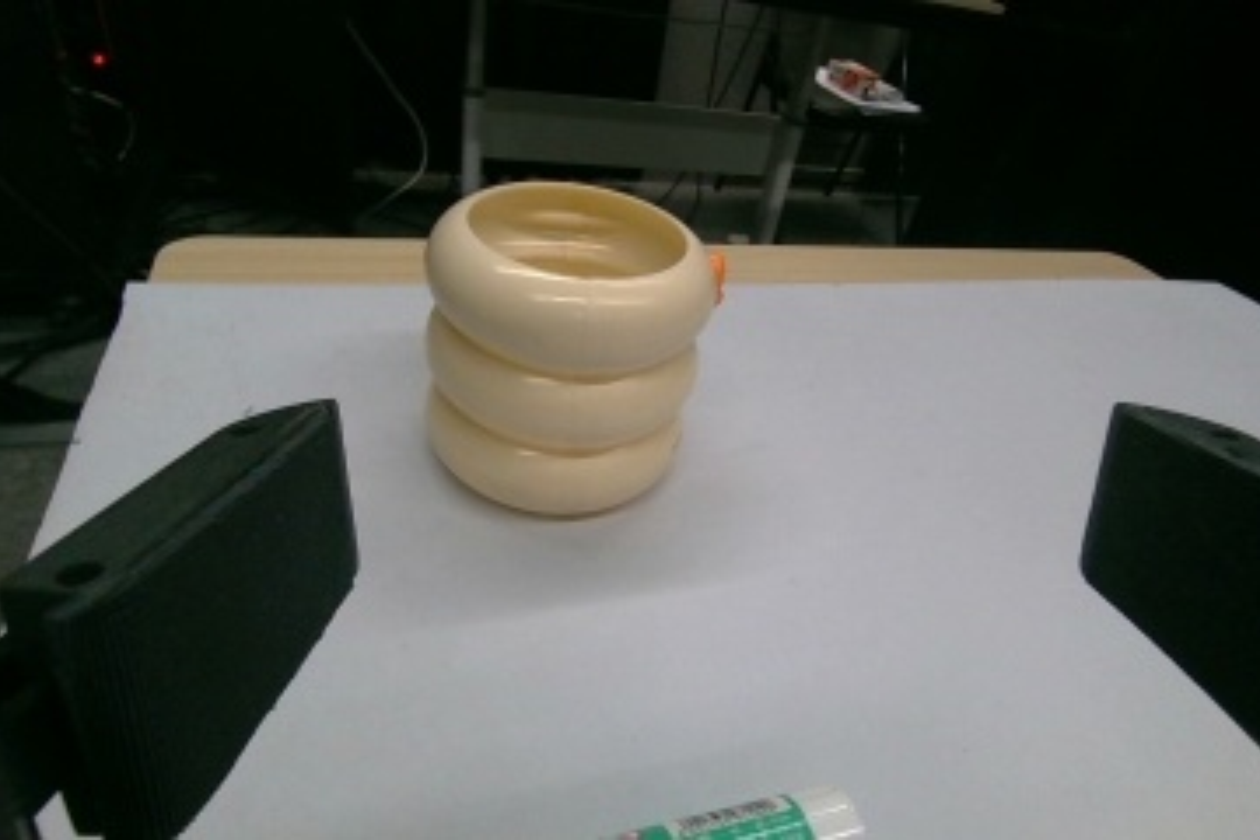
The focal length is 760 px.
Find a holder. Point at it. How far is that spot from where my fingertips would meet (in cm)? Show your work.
Where the fingertips would meet: pixel (737, 463), depth ≈ 11.2 cm
Holder: pixel (565, 344), depth ≈ 23.7 cm
Forward = object depth - fingertip depth = 23.7 - 11.2 = 12.5 cm
Right of the fingertips ≈ -4.2 cm
Down from the fingertips ≈ -3.0 cm
Total distance = √(forward² + right² + down²) = √(12.5² + (-4.2)² + (-3.0)²) = 13.5 cm
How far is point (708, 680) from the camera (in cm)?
24.4
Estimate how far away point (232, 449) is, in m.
0.07
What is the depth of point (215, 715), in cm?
6.5
